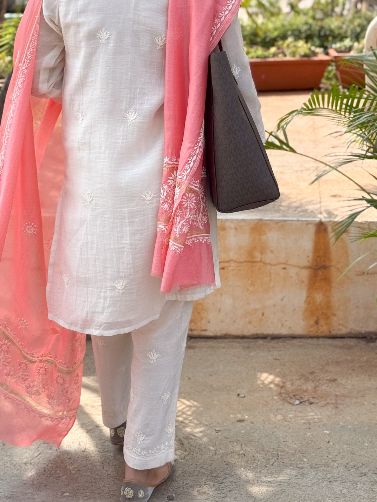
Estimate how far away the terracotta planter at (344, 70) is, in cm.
574.6
